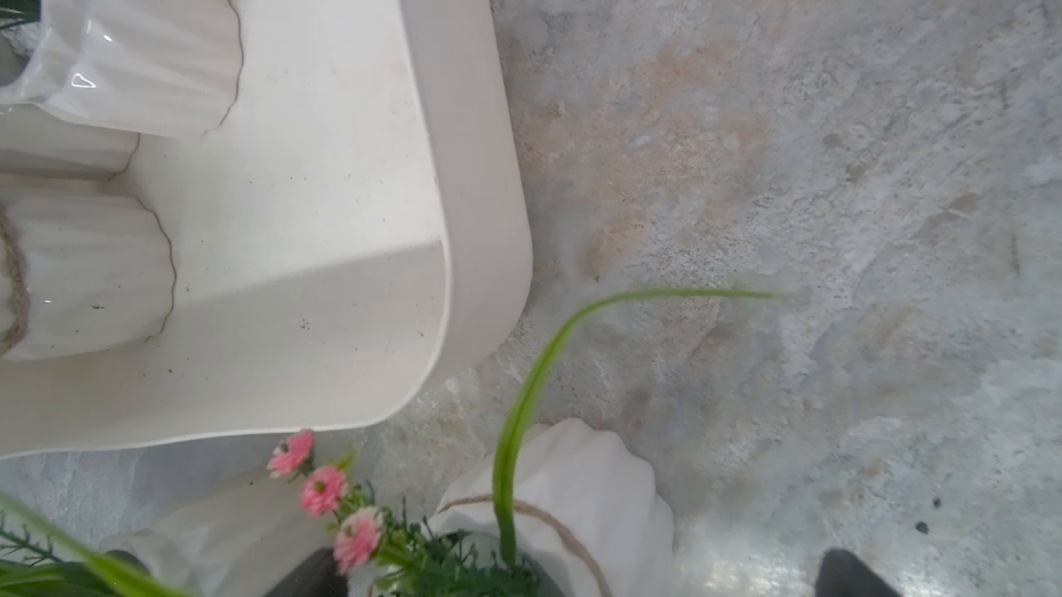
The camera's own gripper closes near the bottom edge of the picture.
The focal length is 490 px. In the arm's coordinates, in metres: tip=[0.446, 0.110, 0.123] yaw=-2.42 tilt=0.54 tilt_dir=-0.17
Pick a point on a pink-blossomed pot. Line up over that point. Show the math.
Pink-blossomed pot: pixel (592, 510)
Going straight down, the gripper lands at: (691, 412)
Error right in the picture ≈ -0.023 m
Error up in the picture ≈ -0.018 m
Picture right, in the arm's axes = (cos(yaw), sin(yaw)) = (cos(-2.42), sin(-2.42)) = (-0.751, -0.661)
Picture up, in the arm's axes = (-sin(yaw), cos(yaw)) = (0.661, -0.751)
Move = error right × picture right + error up × picture up = -0.023 × (-0.751, -0.661) + (-0.018) × (0.661, -0.751) = (0.005, 0.029) m
Target = tip + move = (0.446, 0.110) + (0.005, 0.029) = (0.451, 0.139) m
Length of the move = √(0.005² + 0.029²) = 0.029 m
Lined up already (within 0.02 m)? 0.029 ≥ 0.02, so no
